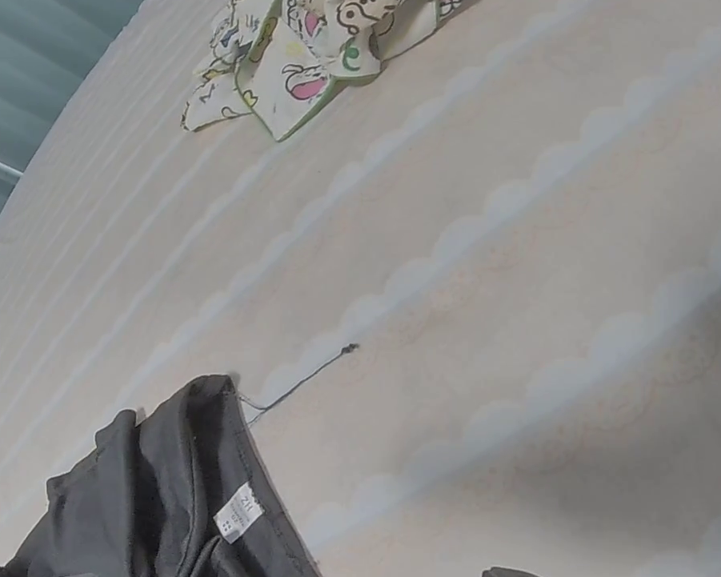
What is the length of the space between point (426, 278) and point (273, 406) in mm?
101

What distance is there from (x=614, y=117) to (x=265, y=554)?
0.263 meters

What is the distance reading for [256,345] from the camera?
230 mm

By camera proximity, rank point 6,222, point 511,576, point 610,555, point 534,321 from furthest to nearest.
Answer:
1. point 6,222
2. point 534,321
3. point 610,555
4. point 511,576

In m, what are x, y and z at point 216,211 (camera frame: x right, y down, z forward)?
(-0.106, -0.061, 0.303)

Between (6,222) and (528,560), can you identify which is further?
(6,222)

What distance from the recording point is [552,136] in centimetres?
18.9

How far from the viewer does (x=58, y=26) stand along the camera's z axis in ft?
3.439

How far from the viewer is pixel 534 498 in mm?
134

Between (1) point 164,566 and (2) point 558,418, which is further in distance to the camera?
(1) point 164,566

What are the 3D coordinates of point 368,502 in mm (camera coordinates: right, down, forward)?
(6, 90, 162)

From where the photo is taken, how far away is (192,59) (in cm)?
47.5

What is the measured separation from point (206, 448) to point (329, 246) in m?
0.131

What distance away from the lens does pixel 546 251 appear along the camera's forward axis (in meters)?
0.170

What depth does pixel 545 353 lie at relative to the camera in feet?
0.508

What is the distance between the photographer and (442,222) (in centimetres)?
20.1

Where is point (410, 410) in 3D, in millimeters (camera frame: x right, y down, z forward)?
(22, 50, 172)

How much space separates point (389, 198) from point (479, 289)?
7.3 centimetres

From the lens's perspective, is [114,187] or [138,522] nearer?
[138,522]

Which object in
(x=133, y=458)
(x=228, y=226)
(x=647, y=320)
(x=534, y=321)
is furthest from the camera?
(x=228, y=226)

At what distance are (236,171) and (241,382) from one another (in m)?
0.170

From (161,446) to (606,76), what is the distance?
31.0cm

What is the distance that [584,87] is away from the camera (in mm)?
190
